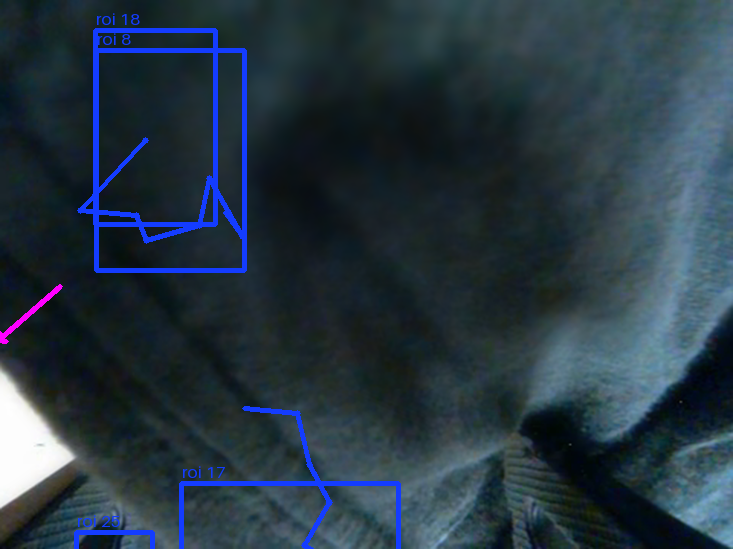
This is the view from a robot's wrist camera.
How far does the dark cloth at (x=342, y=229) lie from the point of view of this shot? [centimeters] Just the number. 6.6
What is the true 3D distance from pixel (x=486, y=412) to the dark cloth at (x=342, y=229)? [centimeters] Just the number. 4.2
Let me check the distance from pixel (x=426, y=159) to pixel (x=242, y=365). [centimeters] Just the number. 3.7
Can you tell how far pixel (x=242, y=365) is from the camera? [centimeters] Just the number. 6.8
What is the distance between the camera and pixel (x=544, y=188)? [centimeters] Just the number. 6.8
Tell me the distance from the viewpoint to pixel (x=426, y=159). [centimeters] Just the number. 6.3
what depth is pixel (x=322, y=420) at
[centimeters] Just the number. 7.5
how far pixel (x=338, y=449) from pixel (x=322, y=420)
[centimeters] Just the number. 0.7
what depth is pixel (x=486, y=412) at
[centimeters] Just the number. 8.5
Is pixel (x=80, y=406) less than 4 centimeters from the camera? No.
